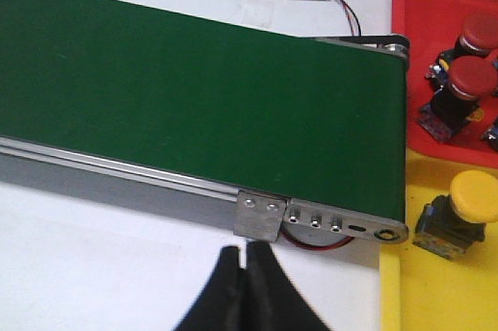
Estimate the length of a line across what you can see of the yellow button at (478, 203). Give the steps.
True span ≈ 3.6 cm
Opposite edges: (477, 223), (481, 171)
Span in pixels = √((481 - 477)² + (223 - 171)²) = 52 px
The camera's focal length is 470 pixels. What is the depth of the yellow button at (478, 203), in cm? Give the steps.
Depth = focal length × true span / span in pixels = 470 × 3.6 / 52 = 32.5 cm
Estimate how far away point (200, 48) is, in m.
0.37
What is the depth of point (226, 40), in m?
0.38
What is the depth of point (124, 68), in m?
0.36
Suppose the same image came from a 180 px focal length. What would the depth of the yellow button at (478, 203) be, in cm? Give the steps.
Depth = focal length × true span / span in pixels = 180 × 3.6 / 52 = 12.5 cm
